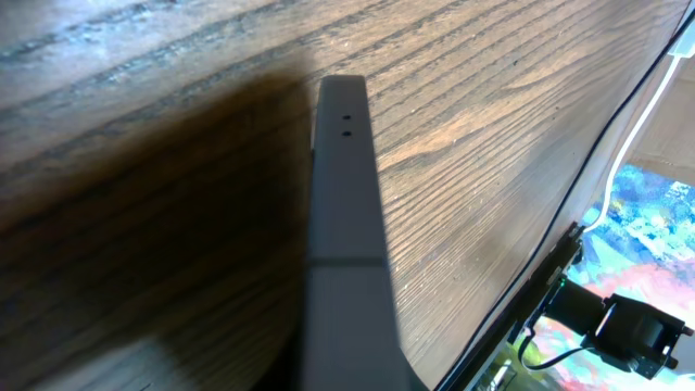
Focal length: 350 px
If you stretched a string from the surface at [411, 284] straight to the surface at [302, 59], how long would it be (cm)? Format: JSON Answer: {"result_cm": 13.1}
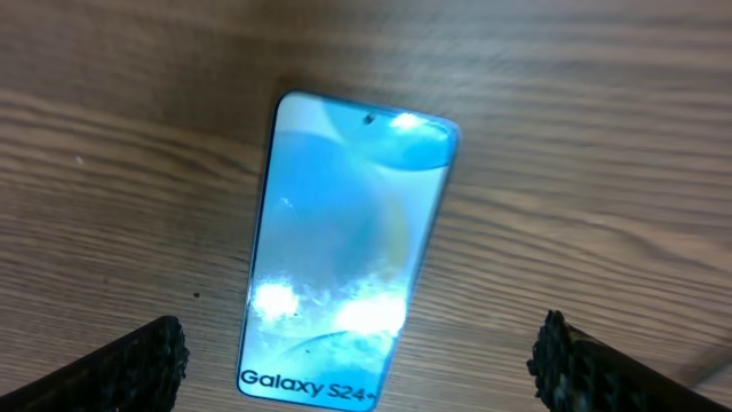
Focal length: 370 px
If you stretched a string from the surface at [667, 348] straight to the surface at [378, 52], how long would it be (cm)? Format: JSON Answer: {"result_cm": 22.1}
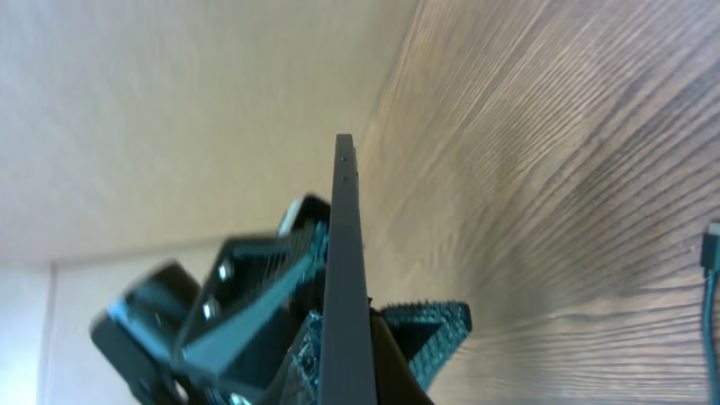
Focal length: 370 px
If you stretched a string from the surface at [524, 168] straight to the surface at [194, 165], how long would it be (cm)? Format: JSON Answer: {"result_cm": 51.7}
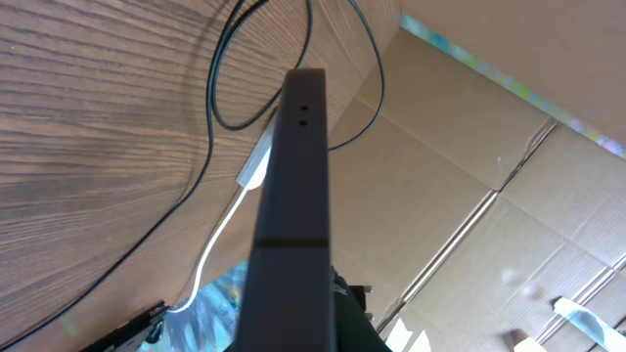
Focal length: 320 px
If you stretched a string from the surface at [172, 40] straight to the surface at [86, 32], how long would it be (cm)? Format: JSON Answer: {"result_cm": 6.8}
